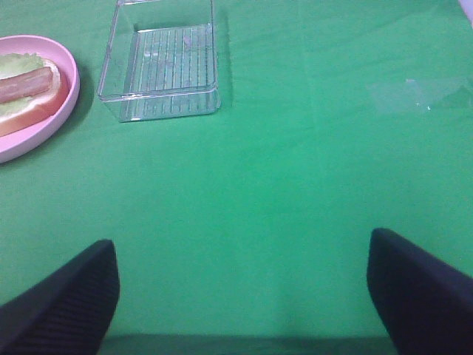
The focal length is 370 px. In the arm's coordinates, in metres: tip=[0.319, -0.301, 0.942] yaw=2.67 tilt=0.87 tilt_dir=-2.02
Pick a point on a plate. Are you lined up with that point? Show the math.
Plate: at (25, 140)
Going straight down, the gripper lands at: (235, 326)
Offset right in the image ~ -0.225 m
Offset up in the image ~ 0.186 m
Image right, in the arm's axes = (cos(yaw), sin(yaw)) = (cos(2.67), sin(2.67)) = (-0.891, 0.454)
Image up, in the arm's axes = (-sin(yaw), cos(yaw)) = (-0.454, -0.891)
Move = offset right * image right + offset up * image up = -0.225 * (-0.891, 0.454) + 0.186 * (-0.454, -0.891) = (0.116, -0.268) m
Target = tip + move = (0.319, -0.301) + (0.116, -0.268) = (0.435, -0.569) m
Length of the move = sqrt(0.116**2 + (-0.268)**2) = 0.292 m
Lined up (within 0.02 m)? 0.292 >= 0.02, so no
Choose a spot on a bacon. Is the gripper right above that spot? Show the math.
Bacon: at (32, 83)
Going straight down, the gripper lands at: (235, 326)
Offset right in the image ~ -0.243 m
Offset up in the image ~ 0.270 m
Image right, in the arm's axes = (cos(yaw), sin(yaw)) = (cos(2.67), sin(2.67)) = (-0.891, 0.454)
Image up, in the arm's axes = (-sin(yaw), cos(yaw)) = (-0.454, -0.891)
Move = offset right * image right + offset up * image up = -0.243 * (-0.891, 0.454) + 0.270 * (-0.454, -0.891) = (0.094, -0.351) m
Target = tip + move = (0.319, -0.301) + (0.094, -0.351) = (0.413, -0.652) m
Length of the move = sqrt(0.094**2 + (-0.351)**2) = 0.363 m
Lined up (within 0.02 m)? 0.363 >= 0.02, so no
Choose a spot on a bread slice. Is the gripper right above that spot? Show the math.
Bread slice: at (43, 105)
Going straight down, the gripper lands at: (235, 326)
Offset right in the image ~ -0.226 m
Offset up in the image ~ 0.242 m
Image right, in the arm's axes = (cos(yaw), sin(yaw)) = (cos(2.67), sin(2.67)) = (-0.891, 0.454)
Image up, in the arm's axes = (-sin(yaw), cos(yaw)) = (-0.454, -0.891)
Move = offset right * image right + offset up * image up = -0.226 * (-0.891, 0.454) + 0.242 * (-0.454, -0.891) = (0.091, -0.318) m
Target = tip + move = (0.319, -0.301) + (0.091, -0.318) = (0.410, -0.619) m
Length of the move = sqrt(0.091**2 + (-0.318)**2) = 0.331 m
Lined up (within 0.02 m)? 0.331 >= 0.02, so no
